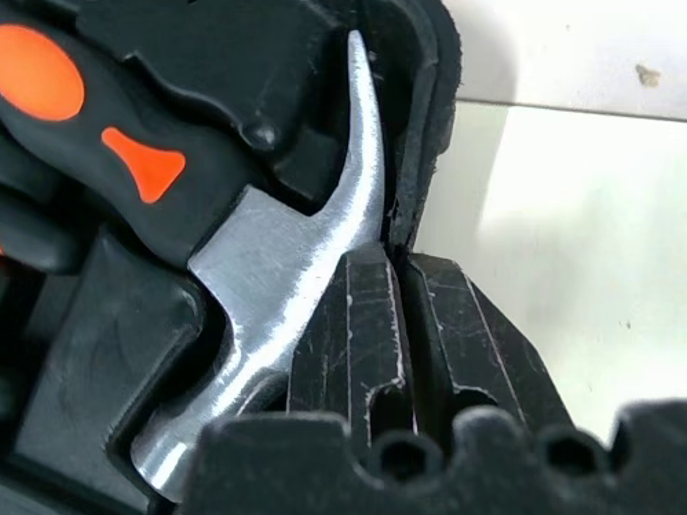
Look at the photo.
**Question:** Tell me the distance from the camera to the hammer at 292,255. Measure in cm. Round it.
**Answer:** It's 11 centimeters away.

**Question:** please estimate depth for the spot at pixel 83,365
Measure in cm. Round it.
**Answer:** 12 centimeters from the camera.

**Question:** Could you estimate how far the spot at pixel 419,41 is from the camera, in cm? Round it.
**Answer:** I'd say 12 centimeters.

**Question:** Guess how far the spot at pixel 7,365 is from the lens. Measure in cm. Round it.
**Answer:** Somewhere near 14 centimeters.

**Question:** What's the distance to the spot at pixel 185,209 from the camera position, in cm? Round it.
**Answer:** Approximately 12 centimeters.

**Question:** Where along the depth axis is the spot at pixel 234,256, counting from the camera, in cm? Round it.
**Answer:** It's roughly 11 centimeters from the lens.

